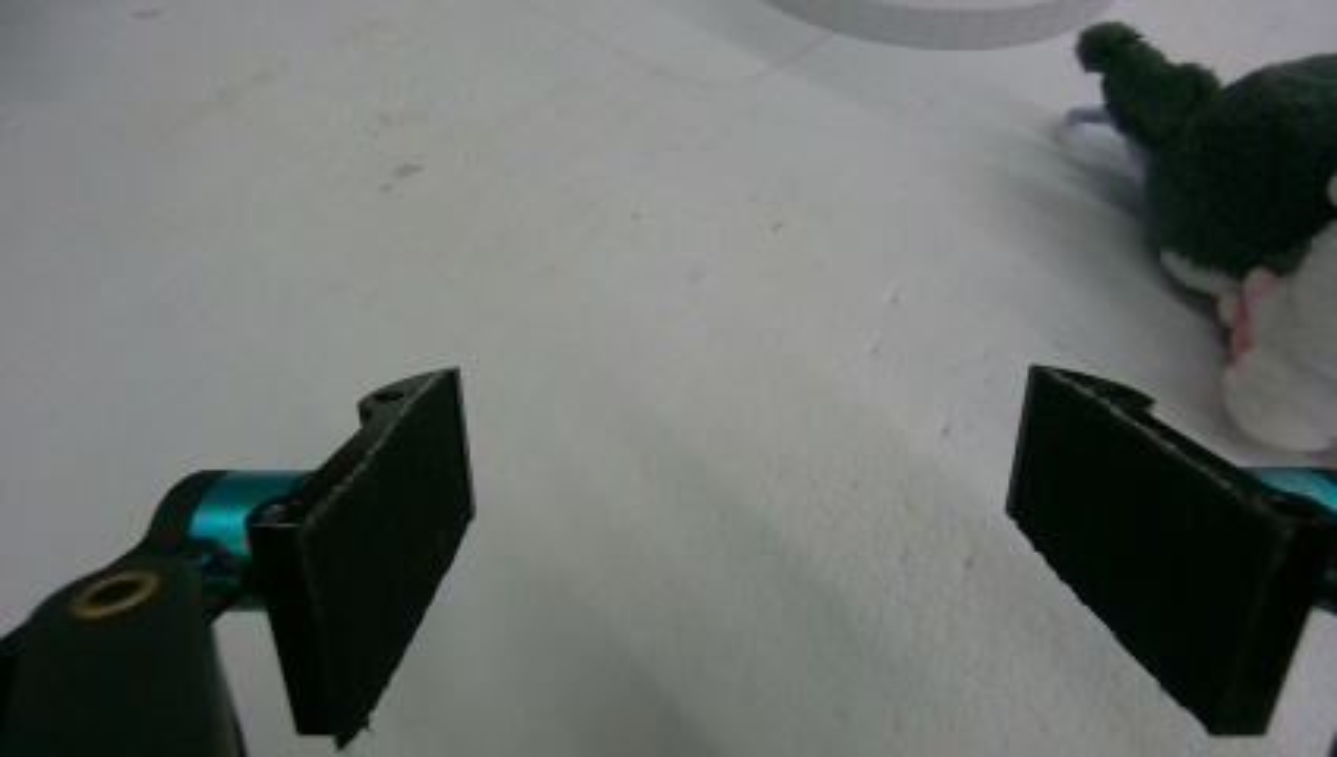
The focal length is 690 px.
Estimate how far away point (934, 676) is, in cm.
13.1
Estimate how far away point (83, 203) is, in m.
0.23
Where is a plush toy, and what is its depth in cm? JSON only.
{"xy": [1237, 140], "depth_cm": 15.9}
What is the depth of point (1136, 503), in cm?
7.8
